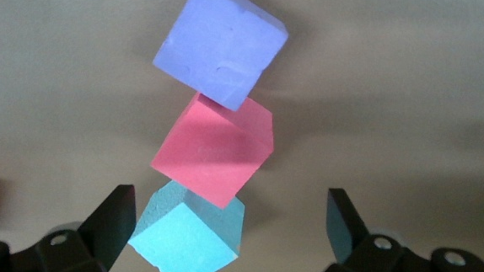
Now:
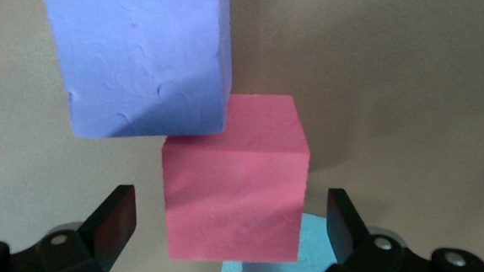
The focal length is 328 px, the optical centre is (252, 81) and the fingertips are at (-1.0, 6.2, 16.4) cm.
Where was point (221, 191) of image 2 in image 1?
[212, 142]
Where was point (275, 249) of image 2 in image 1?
[215, 194]
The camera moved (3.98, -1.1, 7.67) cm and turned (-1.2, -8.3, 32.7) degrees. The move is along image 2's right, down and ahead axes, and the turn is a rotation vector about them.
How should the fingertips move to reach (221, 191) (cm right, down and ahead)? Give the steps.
In image 1: (212, 142)
Lens distortion: small
Without the rotation = (212, 142) rotated by (1.2, 8.3, -32.7) degrees = (294, 134)
Shift in x = 294 - 221 = 73 px
Pixels from centre = 294 - 252 = 42 px
Depth = (focal length · move right - pixels from centre · move ahead) / shift = (328 · 3.98 - 42 · 7.67) / 73 = (1305.44 - 322.14) / 73 = 983.3 / 73 = 13.5 cm
Right of the camera = (x - centre x) · depth / focal length = (221 - 252) · 13.5 / 328 = -1.3 cm
Down from the camera = (y - centre y) · depth / focal length = (191 - 81) · 13.5 / 328 = 4.5 cm
From the fingertips = (right, down, depth) - fingertips = (-1.3, 4.5, 13.5) - (-1.0, 6.2, 16.4) = (-0.3, -1.7, -2.9) cm
Would the fingertips close on that exact spot? no
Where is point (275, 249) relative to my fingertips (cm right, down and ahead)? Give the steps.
In image 1: (215, 194)
Lens distortion: small
Without the rotation = (215, 194) rotated by (1.2, 8.3, -32.7) degrees = (325, 176)
Shift in y = 176 - 249 = -73 px
Pixels from centre = 176 - 81 = 95 px
Depth = (focal length · move down - pixels from centre · move ahead) / shift = (328 · (-1.1) - 95 · 7.67) / (-73) = (-360.8 - 728.65) / (-73) = -1089.45 / (-73) = 14.9 cm
Right of the camera = (x - centre x) · depth / focal length = (275 - 252) · 14.9 / 328 = 1.0 cm
Down from the camera = (y - centre y) · depth / focal length = (249 - 81) · 14.9 / 328 = 7.6 cm
From the fingertips = (right, down, depth) - fingertips = (1.0, 7.6, 14.9) - (-1.0, 6.2, 16.4) = (2.0, 1.4, -1.5) cm
Would the fingertips close on that exact spot? maybe
